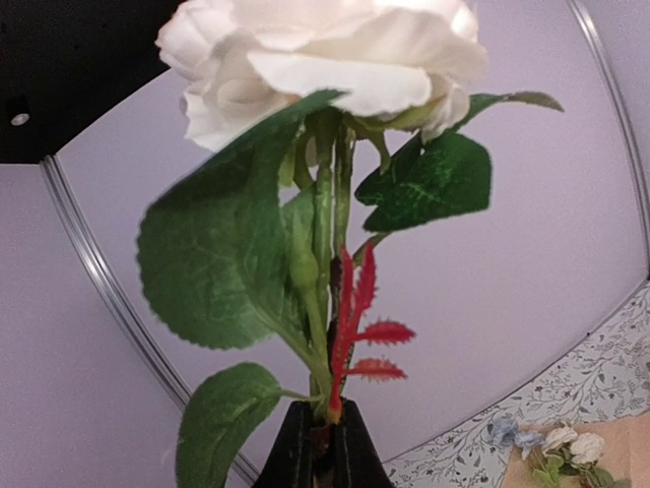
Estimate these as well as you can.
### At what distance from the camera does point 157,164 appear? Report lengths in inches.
The depth is 21.3in.

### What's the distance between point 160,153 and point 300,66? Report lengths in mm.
Roughly 558mm in a straight line.

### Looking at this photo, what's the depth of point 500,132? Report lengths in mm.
601mm from the camera.

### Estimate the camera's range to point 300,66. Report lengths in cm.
Its depth is about 6.5cm.

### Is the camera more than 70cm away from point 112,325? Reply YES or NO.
NO

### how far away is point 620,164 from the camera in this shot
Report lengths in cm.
63.8cm or so.

